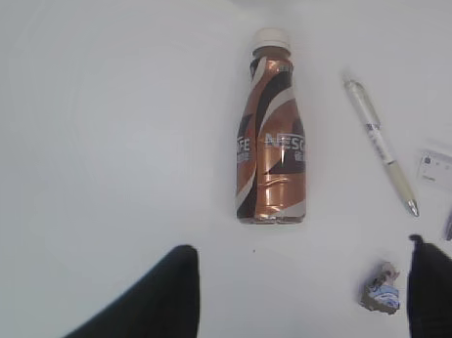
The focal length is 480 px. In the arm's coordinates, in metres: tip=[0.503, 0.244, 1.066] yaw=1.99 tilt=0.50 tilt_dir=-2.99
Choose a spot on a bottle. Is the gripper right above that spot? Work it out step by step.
Bottle: at (270, 138)
Spot straight below the gripper: (249, 228)
Gap right in the picture ≈ 0.012 m
Gap up in the picture ≈ 0.073 m
Picture right, in the arm's axes = (cos(yaw), sin(yaw)) = (cos(1.99), sin(1.99)) = (-0.407, 0.913)
Picture up, in the arm's axes = (-sin(yaw), cos(yaw)) = (-0.913, -0.407)
Move = gap right × picture right + gap up × picture up = 0.012 × (-0.407, 0.913) + 0.073 × (-0.913, -0.407) = (-0.072, -0.019) m
New position = tip + move = (0.503, 0.244) + (-0.072, -0.019) = (0.431, 0.225) m
Length of the move = √((-0.072)² + (-0.019)²) = 0.074 m
Lined up (within 0.02 m)? 0.074 ≥ 0.02, so no
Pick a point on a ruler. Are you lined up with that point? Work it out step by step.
Ruler: at (446, 172)
Spot straight below the gripper: (249, 228)
Gap right in the picture ≈ 0.183 m
Gap up in the picture ≈ 0.053 m
Picture right, in the arm's axes = (cos(yaw), sin(yaw)) = (cos(1.99), sin(1.99)) = (-0.407, 0.913)
Picture up, in the arm's axes = (-sin(yaw), cos(yaw)) = (-0.913, -0.407)
Move = gap right × picture right + gap up × picture up = 0.183 × (-0.407, 0.913) + 0.053 × (-0.913, -0.407) = (-0.123, 0.146) m
New position = tip + move = (0.503, 0.244) + (-0.123, 0.146) = (0.380, 0.390) m
Length of the move = √((-0.123)² + 0.146²) = 0.191 m
Lined up (within 0.02 m)? 0.191 ≥ 0.02, so no
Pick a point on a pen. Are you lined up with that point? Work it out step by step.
Pen: at (357, 94)
Spot straight below the gripper: (249, 228)
Gap right in the picture ≈ 0.095 m
Gap up in the picture ≈ 0.122 m
Picture right, in the arm's axes = (cos(yaw), sin(yaw)) = (cos(1.99), sin(1.99)) = (-0.407, 0.913)
Picture up, in the arm's axes = (-sin(yaw), cos(yaw)) = (-0.913, -0.407)
Move = gap right × picture right + gap up × picture up = 0.095 × (-0.407, 0.913) + 0.122 × (-0.913, -0.407) = (-0.150, 0.037) m
New position = tip + move = (0.503, 0.244) + (-0.150, 0.037) = (0.353, 0.281) m
Length of the move = √((-0.150)² + 0.037²) = 0.154 m
Lined up (within 0.02 m)? 0.154 ≥ 0.02, so no
